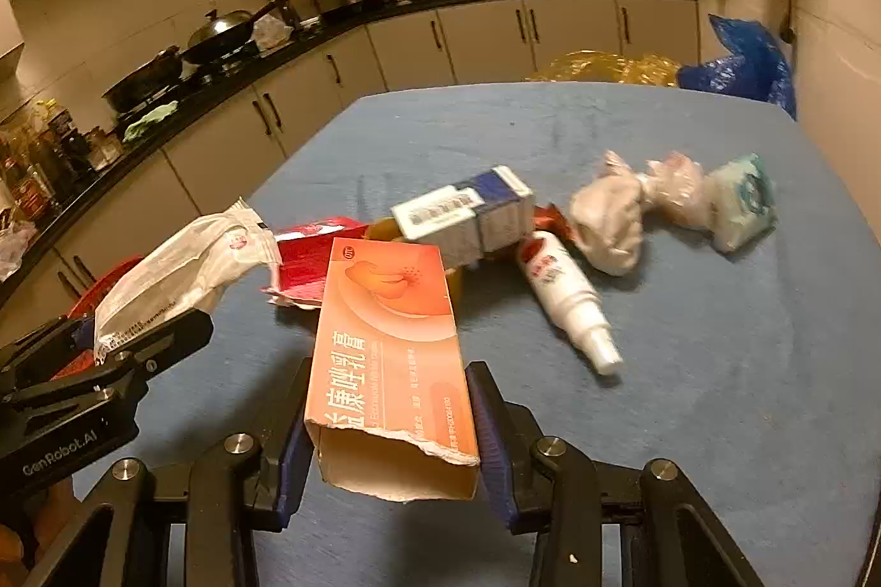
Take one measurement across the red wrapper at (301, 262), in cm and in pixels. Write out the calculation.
Actual span: about 7.1 cm
Opposite edges: (279, 297), (331, 217)
Span in pixels = sqrt((331 - 279)^2 + (297 - 217)^2) = 95 px
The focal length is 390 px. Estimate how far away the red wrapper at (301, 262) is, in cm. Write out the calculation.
Depth = focal length * actual span / span in pixels = 390 * 7.1 / 95 = 29.1 cm
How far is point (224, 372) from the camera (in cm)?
25.4
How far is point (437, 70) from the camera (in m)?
1.55
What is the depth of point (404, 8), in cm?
140.6
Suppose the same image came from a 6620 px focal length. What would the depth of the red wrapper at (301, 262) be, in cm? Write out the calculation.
Depth = focal length * actual span / span in pixels = 6620 * 7.1 / 95 = 494.8 cm
